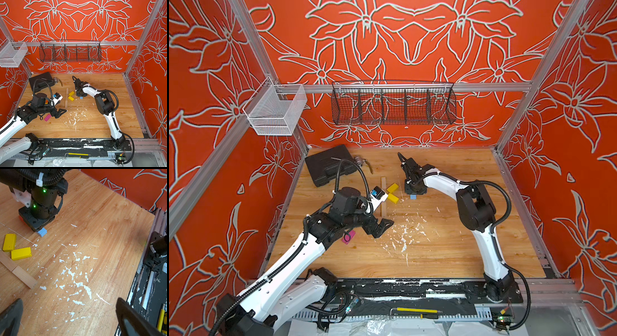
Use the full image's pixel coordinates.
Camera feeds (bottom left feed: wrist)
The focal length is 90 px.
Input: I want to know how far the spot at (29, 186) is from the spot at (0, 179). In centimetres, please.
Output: 6 centimetres.
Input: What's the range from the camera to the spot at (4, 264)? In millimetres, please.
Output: 248 millimetres.
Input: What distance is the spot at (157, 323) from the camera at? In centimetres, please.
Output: 32 centimetres.
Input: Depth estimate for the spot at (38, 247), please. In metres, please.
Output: 0.31 metres.
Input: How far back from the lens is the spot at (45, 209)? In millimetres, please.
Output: 230 millimetres.
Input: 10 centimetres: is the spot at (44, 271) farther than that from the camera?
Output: Yep.
